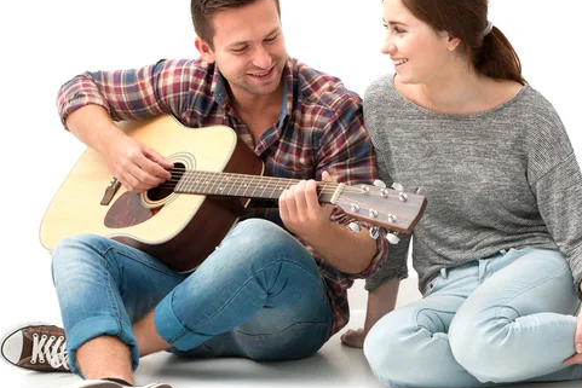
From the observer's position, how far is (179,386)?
235cm

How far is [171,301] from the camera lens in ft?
7.50

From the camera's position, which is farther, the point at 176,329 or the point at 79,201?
the point at 79,201

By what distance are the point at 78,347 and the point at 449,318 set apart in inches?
32.6

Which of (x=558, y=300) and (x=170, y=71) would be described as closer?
(x=558, y=300)

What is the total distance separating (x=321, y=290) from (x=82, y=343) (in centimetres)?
60

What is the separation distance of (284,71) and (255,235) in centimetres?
51

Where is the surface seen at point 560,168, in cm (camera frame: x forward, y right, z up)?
(230, 60, 6)

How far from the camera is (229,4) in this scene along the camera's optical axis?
2.47 m

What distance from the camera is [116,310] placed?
7.08 ft

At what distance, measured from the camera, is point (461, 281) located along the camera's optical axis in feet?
7.88

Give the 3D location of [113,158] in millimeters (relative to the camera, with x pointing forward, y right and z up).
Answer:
(2604, -449, 89)

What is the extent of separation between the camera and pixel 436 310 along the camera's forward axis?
232cm

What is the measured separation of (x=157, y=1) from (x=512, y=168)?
1677mm

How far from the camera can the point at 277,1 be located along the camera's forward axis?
254 centimetres

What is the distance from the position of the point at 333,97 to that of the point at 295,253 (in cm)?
46

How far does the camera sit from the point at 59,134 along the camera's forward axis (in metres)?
3.63

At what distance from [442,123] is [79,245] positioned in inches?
34.9

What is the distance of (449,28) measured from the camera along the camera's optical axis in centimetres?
232

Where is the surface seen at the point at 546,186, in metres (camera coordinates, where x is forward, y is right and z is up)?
(2.31, 0.57, 0.02)

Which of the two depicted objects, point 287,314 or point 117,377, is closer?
point 117,377
